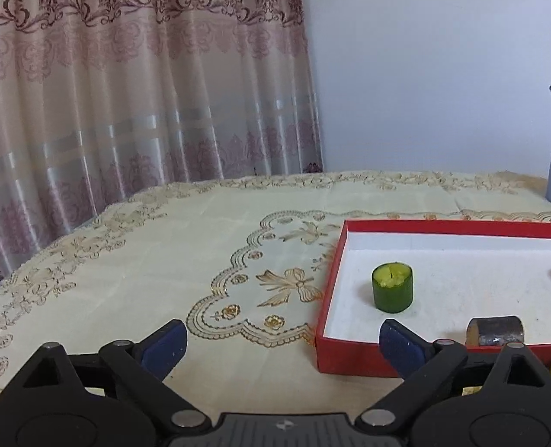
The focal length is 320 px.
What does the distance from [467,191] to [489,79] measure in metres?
0.732

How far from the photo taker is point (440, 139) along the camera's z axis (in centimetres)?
108.6

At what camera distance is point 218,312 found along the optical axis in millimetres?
278

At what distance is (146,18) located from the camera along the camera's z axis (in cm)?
73.6

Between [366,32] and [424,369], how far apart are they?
131.2cm

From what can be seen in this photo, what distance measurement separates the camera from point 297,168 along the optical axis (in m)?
1.369

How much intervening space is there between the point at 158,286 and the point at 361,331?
0.216 m

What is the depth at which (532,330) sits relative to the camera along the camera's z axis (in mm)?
186

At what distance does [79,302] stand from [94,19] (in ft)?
2.795

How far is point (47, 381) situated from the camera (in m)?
0.069

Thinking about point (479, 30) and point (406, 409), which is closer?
point (406, 409)

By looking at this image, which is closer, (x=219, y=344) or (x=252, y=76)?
(x=219, y=344)

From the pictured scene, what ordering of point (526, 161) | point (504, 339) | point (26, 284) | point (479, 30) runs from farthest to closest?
point (526, 161) > point (479, 30) > point (26, 284) > point (504, 339)

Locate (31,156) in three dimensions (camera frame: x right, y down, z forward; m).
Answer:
(-0.589, -0.174, 0.607)

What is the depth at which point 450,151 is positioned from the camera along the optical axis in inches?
42.52

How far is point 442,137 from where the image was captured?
1075 mm

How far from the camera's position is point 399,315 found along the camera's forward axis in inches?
9.27

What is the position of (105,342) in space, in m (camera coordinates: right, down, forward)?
(-0.154, 0.104, 0.247)

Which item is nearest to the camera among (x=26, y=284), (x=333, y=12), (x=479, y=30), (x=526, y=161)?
(x=26, y=284)

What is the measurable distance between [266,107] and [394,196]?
2.807 feet

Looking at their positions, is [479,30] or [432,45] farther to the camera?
[432,45]

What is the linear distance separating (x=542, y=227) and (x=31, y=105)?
3.266 feet

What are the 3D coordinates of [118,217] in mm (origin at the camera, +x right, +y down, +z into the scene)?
(-308, -16, 585)
